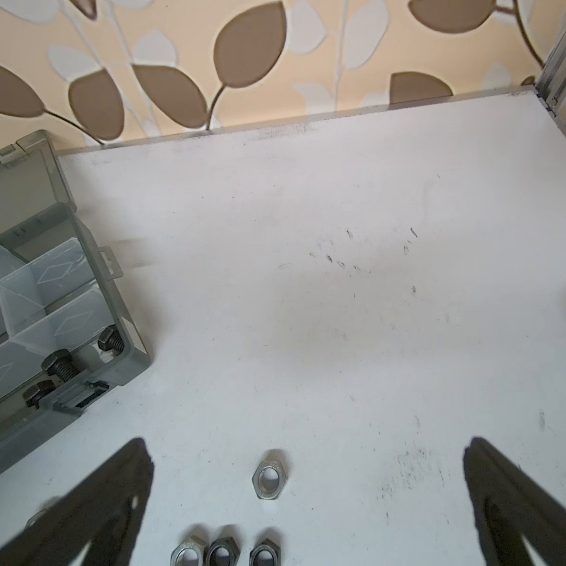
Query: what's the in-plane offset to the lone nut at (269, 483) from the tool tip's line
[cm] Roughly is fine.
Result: Left by 3 cm, down by 16 cm
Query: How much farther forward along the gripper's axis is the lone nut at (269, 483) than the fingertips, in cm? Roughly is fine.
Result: Approx. 10 cm
